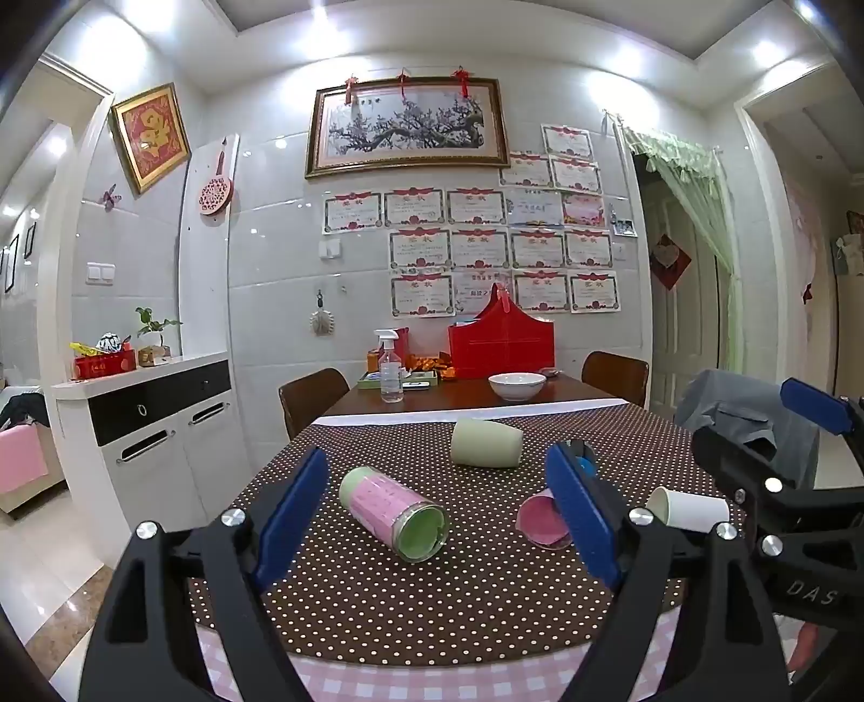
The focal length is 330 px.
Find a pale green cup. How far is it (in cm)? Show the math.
Location: (485, 444)
Opposite edges: (451, 440), (523, 448)
Span in pixels = sqrt((523 - 451)^2 + (448 - 440)^2) = 72 px
True span ≈ 11.2 cm
Depth = focal length * true span / span in pixels = 330 * 11.2 / 72 = 51.3 cm
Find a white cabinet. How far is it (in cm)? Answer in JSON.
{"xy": [156, 421], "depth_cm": 87.9}
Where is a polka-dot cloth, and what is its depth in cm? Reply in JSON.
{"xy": [433, 611], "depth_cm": 23.2}
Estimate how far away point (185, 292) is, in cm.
137.5
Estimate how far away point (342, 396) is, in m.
1.18
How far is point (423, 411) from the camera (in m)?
0.87
